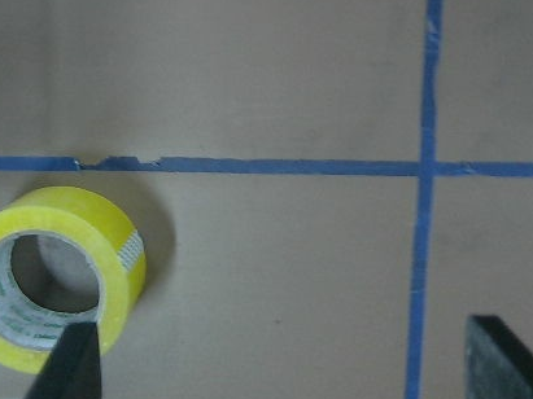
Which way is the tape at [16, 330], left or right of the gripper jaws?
Left.
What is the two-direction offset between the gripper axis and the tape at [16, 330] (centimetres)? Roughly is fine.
Left: 16 centimetres / down: 10 centimetres.
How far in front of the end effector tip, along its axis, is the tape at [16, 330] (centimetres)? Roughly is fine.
22 centimetres.
